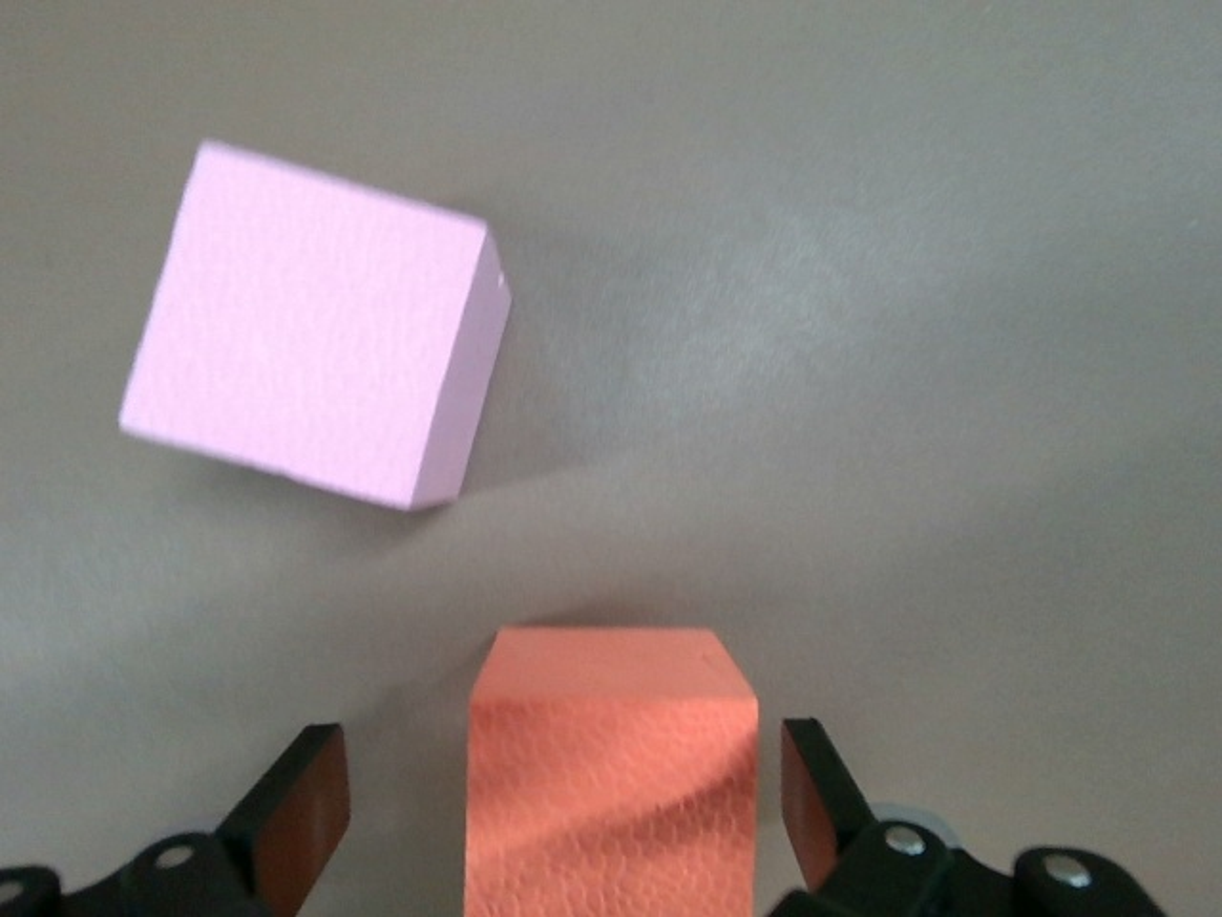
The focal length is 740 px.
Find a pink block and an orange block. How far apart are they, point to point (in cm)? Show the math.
Pink block: at (319, 344), depth ≈ 14.1 cm
Orange block: at (613, 744), depth ≈ 14.1 cm
Gap across the image ≈ 9.5 cm
Depth gap = 14.1 − 14.1 = 0.0 cm
Distance = √(gap across the image² + depth gap²) = √(9.5² + 0.0²) = 9.5 cm
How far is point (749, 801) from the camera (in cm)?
14.1
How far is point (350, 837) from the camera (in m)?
0.20
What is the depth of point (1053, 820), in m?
0.21
